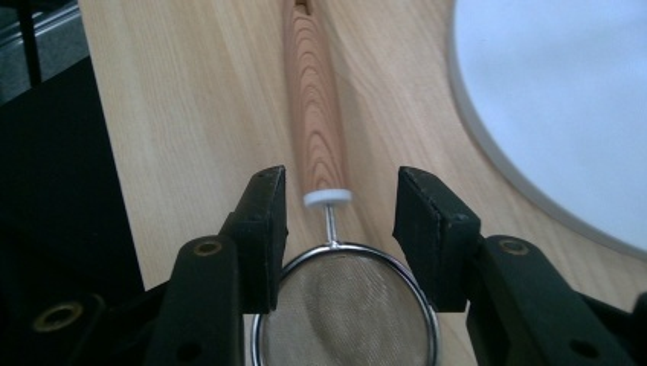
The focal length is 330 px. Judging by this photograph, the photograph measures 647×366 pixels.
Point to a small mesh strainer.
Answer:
(347, 313)

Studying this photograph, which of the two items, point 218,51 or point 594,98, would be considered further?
point 218,51

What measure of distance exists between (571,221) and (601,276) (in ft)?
0.085

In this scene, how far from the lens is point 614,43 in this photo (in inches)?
5.60

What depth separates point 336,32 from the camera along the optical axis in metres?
0.174

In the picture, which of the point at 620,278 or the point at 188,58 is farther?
the point at 188,58

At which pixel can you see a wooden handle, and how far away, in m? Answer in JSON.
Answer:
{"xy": [316, 115], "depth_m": 0.140}

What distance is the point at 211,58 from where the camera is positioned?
0.601 feet

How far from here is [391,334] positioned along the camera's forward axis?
5.66 inches

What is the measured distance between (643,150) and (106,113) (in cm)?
26.0

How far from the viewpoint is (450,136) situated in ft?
0.510

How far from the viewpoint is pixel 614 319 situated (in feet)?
0.189

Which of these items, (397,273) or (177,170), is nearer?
(397,273)

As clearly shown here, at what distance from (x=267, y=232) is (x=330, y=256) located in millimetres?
83

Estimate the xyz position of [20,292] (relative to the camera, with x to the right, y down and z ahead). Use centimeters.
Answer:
(-23.1, 8.4, 25.2)

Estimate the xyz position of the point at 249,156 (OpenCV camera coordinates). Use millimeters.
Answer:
(-37, -13, 169)

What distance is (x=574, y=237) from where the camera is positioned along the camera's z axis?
140 millimetres

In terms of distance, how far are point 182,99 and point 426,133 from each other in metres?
0.130

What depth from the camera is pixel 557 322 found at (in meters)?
0.051
